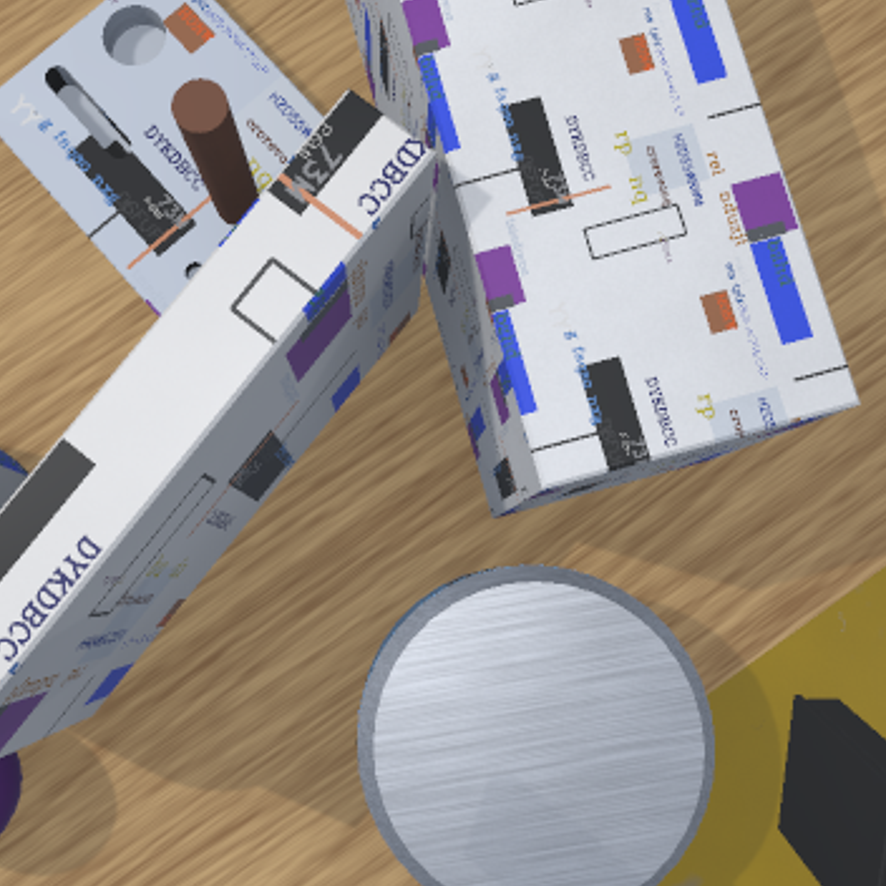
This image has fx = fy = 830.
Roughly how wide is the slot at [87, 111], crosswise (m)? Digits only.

0.007

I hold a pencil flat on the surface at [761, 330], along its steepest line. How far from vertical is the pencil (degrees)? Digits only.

90

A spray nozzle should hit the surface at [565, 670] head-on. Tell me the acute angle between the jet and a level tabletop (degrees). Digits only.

90

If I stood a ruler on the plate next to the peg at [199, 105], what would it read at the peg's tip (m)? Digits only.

0.048

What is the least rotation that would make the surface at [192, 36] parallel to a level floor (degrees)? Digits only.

0

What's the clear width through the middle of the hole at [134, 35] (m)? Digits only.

0.018

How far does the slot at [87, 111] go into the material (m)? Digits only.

0.009

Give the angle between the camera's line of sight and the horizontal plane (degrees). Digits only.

80

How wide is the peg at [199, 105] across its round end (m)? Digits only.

0.013

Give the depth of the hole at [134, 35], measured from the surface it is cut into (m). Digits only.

0.009

